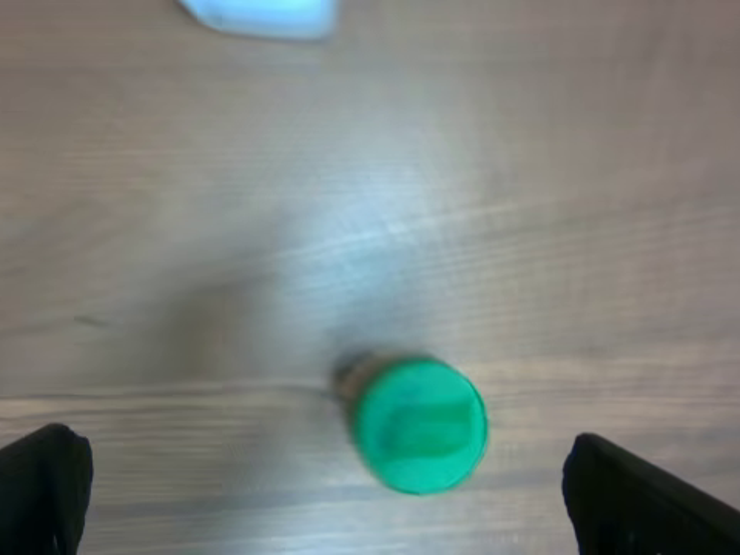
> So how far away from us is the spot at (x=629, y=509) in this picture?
Approx. 0.081 m.
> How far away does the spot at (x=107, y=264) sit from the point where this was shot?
Approx. 0.301 m.
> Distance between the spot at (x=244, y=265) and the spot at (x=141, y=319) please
Approx. 0.073 m.
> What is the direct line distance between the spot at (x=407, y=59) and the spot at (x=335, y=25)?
Approx. 0.054 m.
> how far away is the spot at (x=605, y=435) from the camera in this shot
Approx. 0.358 m.
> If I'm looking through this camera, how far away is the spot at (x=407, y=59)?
Approx. 0.343 m.
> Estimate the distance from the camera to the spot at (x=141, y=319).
Approx. 0.304 m.
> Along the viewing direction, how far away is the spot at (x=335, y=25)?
Approx. 0.335 m.
